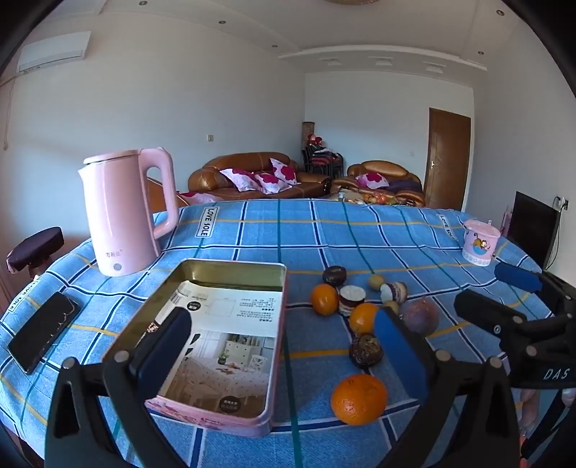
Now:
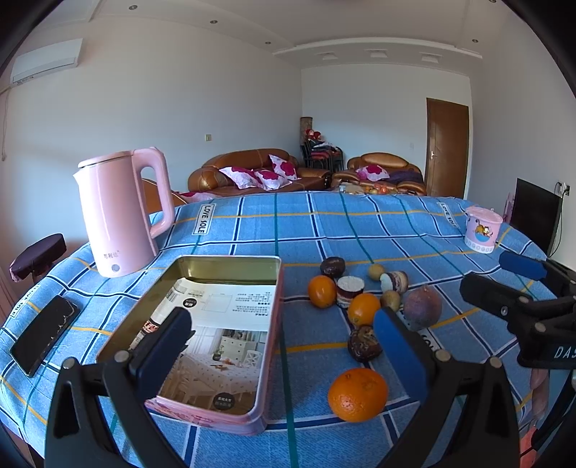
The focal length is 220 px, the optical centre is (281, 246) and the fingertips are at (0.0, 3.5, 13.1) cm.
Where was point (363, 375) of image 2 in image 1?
[365, 381]
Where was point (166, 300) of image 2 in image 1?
[170, 302]
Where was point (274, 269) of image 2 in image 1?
[279, 276]
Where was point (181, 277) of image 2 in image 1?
[185, 280]
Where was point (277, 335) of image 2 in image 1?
[281, 341]
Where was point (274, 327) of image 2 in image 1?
[281, 334]
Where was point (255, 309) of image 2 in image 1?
[259, 314]
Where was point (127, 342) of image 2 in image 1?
[131, 344]
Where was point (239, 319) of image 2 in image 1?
[243, 324]
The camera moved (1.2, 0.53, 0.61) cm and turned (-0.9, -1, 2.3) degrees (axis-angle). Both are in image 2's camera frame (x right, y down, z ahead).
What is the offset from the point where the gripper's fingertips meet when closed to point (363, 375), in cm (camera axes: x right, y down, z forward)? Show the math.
In image 1: (365, 381)
Lens distortion: too large to triangulate
Depth ≈ 13.6 cm
Right of the camera ≈ 6.2 cm
Down from the camera ≈ 9.7 cm
Offset = (right, down, depth) - fingertips = (6.2, 9.7, 13.6) - (0.0, 3.5, 13.1) = (6.2, 6.2, 0.5) cm
Between the fingers? no
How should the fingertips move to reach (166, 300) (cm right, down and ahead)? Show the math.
In image 1: (170, 302)
Lens distortion: too large to triangulate
Depth ≈ 25.2 cm
Right of the camera ≈ -14.9 cm
Down from the camera ≈ 7.0 cm
Offset = (right, down, depth) - fingertips = (-14.9, 7.0, 25.2) - (0.0, 3.5, 13.1) = (-14.9, 3.5, 12.1) cm
Between the fingers? no
